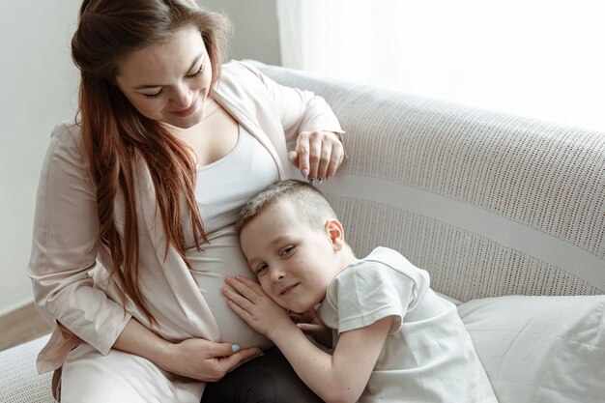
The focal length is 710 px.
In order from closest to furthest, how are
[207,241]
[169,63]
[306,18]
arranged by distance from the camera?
1. [169,63]
2. [207,241]
3. [306,18]

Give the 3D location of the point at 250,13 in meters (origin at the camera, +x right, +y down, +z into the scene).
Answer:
(-0.20, -0.73, 2.72)

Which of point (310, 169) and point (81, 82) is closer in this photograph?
point (81, 82)

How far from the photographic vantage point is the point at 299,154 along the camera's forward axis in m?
1.53

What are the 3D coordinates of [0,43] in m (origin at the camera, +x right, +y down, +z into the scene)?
(-1.01, -0.53, 2.38)

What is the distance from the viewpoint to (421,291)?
131 centimetres

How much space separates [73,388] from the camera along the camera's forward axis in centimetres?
128

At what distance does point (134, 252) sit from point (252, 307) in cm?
25

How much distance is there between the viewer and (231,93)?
1.52 m

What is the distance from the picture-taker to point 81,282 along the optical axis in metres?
1.38

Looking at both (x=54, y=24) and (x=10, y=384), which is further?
(x=54, y=24)

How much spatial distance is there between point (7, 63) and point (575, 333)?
2.03 m

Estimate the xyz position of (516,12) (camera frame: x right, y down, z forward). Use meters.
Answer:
(0.52, -0.46, 1.73)

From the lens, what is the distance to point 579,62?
1658mm

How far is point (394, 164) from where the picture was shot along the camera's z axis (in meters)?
1.58

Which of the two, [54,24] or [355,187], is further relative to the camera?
[54,24]

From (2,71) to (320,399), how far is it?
1.73 metres

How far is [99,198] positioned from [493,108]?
94cm

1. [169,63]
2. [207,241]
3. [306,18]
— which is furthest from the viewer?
[306,18]

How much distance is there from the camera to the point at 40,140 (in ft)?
8.43

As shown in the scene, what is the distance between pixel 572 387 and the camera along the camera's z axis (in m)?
1.17

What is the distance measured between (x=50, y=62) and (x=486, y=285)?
5.89 feet

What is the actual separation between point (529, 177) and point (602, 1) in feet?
1.62
